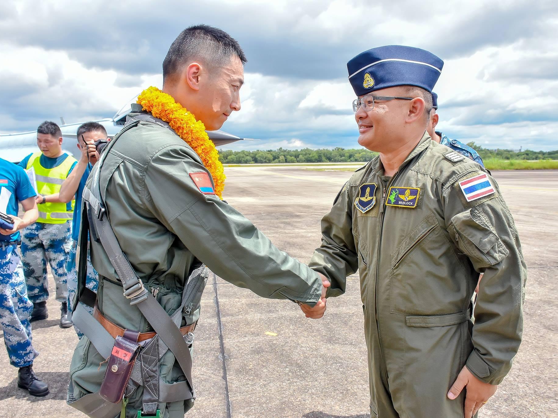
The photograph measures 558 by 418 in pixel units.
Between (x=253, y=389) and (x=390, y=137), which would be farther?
(x=253, y=389)

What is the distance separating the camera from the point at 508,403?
3.13 meters

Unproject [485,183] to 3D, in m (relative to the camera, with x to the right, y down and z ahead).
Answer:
(0.89, -0.11, 1.71)

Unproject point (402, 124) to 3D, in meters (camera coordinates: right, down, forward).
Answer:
(0.62, -0.42, 2.01)

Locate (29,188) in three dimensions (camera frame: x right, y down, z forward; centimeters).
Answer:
(-251, -21, 407)

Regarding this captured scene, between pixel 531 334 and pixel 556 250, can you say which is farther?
pixel 556 250

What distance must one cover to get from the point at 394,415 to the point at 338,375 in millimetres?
1620

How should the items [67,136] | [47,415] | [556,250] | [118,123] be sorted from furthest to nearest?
[118,123]
[67,136]
[556,250]
[47,415]

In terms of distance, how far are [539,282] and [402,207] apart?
211 inches

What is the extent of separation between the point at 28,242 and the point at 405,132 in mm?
4851

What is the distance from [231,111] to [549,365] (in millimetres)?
3733

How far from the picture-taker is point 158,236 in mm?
1689

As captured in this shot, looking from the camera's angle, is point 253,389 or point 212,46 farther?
point 253,389

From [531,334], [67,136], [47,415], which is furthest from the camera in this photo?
[67,136]

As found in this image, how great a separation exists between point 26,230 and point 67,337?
60.0 inches

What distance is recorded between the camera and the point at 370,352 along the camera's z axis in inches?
82.2

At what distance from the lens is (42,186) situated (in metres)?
5.32

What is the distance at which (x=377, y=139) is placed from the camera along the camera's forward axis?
2.07 meters

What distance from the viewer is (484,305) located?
1.68 meters

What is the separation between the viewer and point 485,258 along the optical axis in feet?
5.35

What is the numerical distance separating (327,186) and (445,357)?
76.2ft

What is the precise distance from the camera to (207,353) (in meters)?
3.95

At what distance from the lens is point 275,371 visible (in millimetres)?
3614
